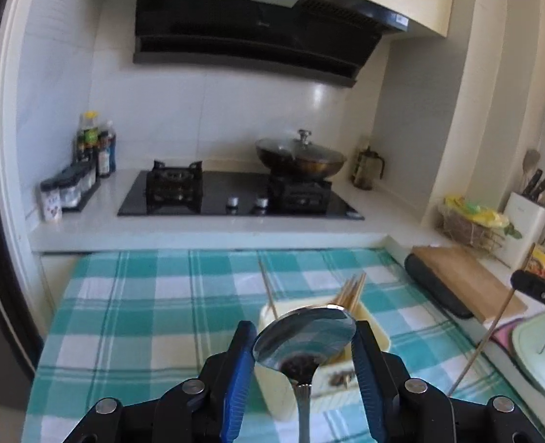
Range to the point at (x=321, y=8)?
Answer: Approx. 80 centimeters
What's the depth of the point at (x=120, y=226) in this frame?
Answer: Approx. 69 centimeters
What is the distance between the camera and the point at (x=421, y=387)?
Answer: Approx. 7 centimeters
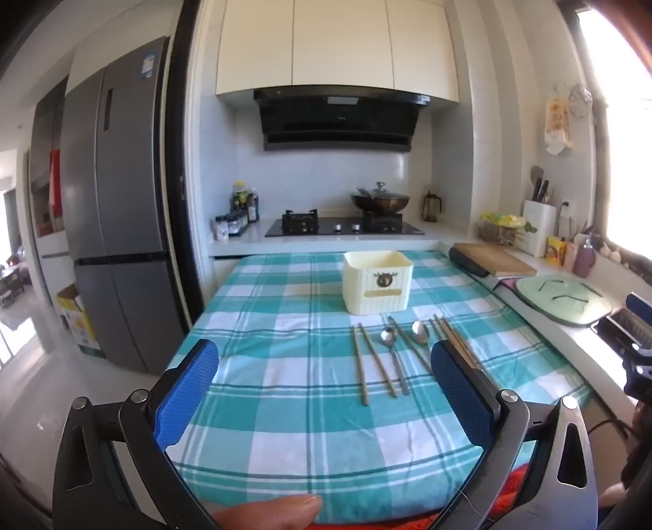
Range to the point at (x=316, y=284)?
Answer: Approx. 78 centimeters
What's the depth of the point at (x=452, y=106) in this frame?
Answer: Approx. 106 centimeters
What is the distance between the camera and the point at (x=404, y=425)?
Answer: Approx. 30 centimeters
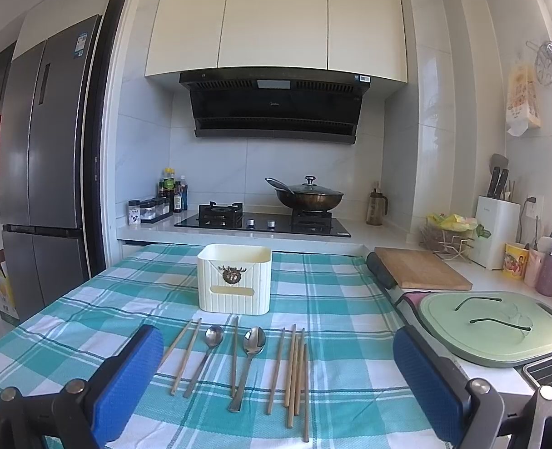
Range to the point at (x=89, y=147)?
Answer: Approx. 93 centimeters
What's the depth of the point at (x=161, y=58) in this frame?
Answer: Approx. 111 centimeters
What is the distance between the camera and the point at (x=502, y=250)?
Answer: Approx. 73 centimeters
